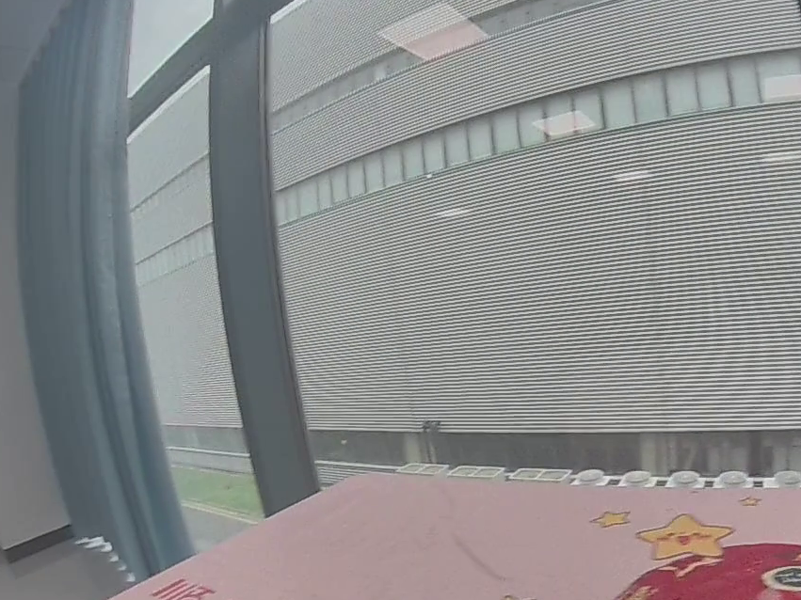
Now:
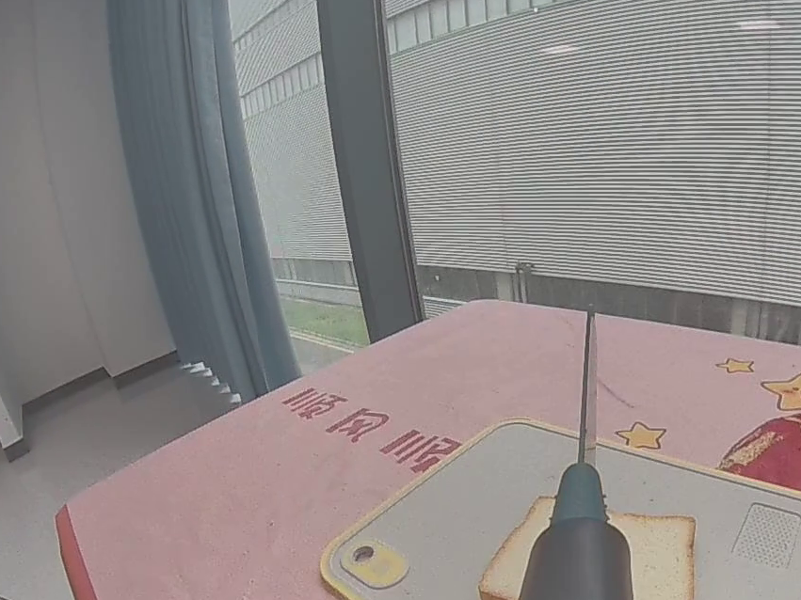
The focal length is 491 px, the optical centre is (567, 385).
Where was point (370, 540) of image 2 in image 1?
out of view
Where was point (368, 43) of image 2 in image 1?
[257, 215]
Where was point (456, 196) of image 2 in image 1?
[345, 363]
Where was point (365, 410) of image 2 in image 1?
out of view
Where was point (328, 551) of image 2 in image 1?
out of view
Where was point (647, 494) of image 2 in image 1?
out of view
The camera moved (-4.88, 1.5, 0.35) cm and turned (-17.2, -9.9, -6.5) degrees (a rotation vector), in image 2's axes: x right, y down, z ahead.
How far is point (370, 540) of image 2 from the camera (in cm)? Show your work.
Same point in image 1: out of view, so can't triangulate
Depth ≈ 27.6 cm
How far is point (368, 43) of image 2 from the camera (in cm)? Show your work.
Same point in image 1: (257, 215)
Lens distortion: too large to triangulate
Depth ≈ 112.0 cm
